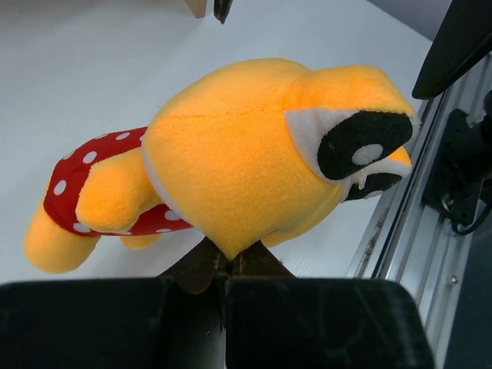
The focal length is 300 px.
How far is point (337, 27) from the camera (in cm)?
51.1
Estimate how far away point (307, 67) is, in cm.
45.2
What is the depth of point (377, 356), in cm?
2.9
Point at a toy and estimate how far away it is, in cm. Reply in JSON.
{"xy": [255, 151], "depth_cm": 8.8}
